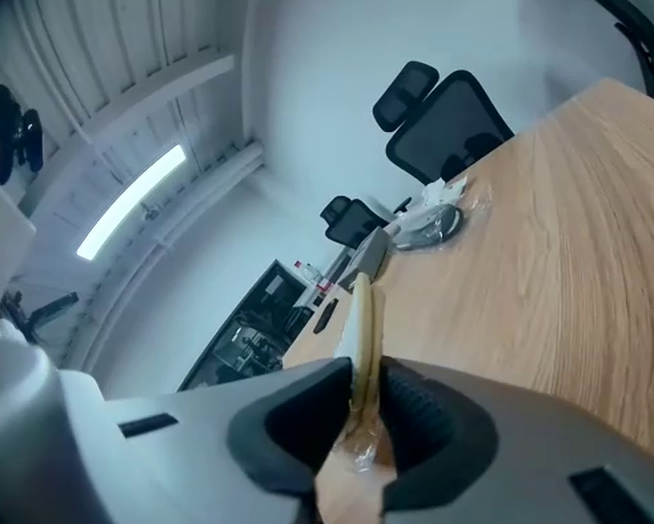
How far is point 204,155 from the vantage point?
2496mm

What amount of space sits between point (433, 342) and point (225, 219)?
3.25 metres

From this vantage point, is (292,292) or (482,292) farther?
(292,292)

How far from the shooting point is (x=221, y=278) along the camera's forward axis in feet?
9.04

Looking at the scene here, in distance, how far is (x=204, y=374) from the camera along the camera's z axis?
8.112ft

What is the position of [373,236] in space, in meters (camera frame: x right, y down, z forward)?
(0.156, -0.086, 0.665)

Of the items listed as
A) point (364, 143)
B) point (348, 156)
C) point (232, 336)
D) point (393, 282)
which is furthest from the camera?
point (232, 336)

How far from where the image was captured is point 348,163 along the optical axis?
1835mm

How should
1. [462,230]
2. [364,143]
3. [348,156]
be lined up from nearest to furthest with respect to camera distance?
[462,230]
[364,143]
[348,156]

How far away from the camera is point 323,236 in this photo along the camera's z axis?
3.08 m

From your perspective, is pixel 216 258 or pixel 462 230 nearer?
pixel 462 230

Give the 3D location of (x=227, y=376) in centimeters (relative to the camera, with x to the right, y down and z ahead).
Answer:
(-145.1, 158.6, 256.5)

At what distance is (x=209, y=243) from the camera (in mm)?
2795

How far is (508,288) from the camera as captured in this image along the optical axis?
0.16 meters

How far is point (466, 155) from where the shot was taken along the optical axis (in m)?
0.68

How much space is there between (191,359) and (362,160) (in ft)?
10.49

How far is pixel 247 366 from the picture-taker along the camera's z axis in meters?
2.68

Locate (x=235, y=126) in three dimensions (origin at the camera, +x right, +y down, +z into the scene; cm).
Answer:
(-124.7, -173.6, 229.8)

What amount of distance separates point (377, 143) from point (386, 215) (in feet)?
2.52

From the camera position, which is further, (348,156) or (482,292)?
(348,156)

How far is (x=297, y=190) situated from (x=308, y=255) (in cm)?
97.3

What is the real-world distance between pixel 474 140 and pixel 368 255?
696 mm

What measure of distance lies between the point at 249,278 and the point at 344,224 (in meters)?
1.70
